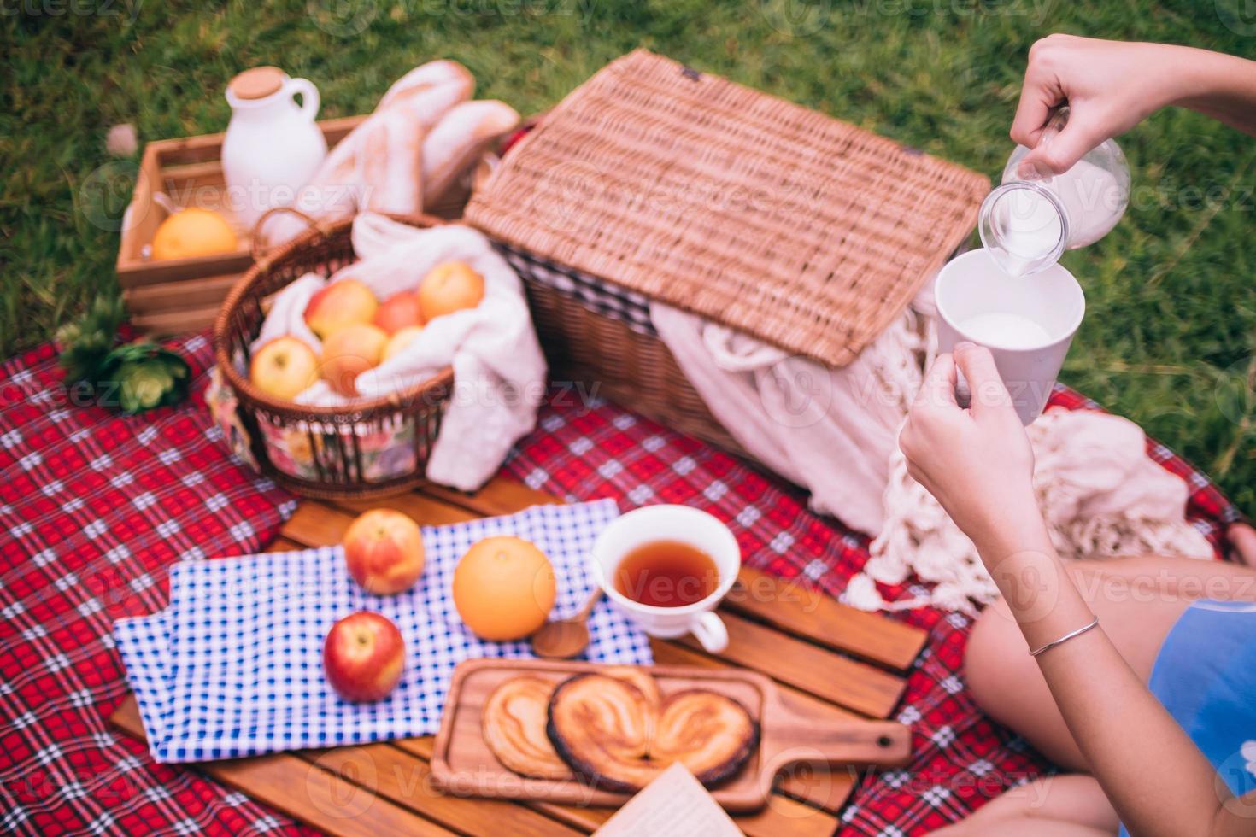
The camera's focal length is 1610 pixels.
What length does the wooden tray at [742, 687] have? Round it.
0.3 m
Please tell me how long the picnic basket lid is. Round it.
0.4 m
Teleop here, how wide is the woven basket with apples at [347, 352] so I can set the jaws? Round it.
0.2 m
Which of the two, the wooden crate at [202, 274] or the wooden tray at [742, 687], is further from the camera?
the wooden crate
